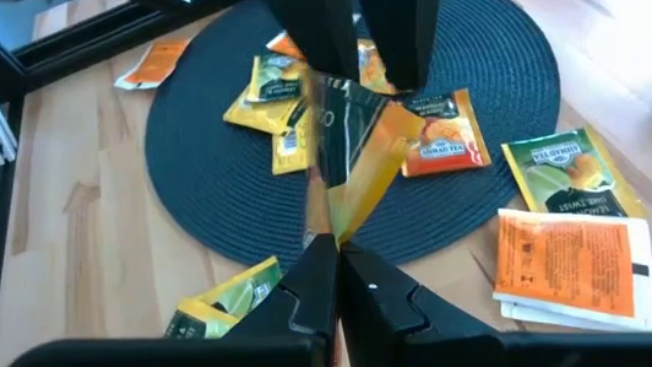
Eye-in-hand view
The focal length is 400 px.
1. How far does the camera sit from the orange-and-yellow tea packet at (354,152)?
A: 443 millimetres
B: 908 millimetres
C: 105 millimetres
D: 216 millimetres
C
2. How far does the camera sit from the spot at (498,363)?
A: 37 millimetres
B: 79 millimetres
A
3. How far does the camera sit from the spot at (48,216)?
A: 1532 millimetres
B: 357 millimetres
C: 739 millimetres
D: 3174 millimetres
B
